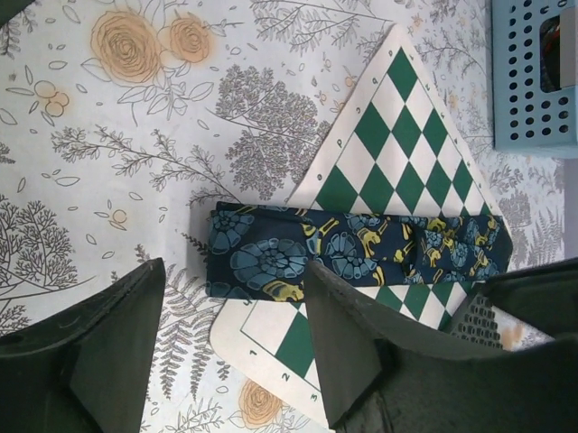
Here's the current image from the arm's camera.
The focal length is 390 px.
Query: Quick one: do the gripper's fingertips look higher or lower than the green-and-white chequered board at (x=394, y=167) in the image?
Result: lower
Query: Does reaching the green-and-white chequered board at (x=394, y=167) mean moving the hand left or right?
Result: right
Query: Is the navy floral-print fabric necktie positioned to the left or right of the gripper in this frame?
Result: right
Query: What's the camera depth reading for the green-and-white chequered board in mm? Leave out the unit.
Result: 352
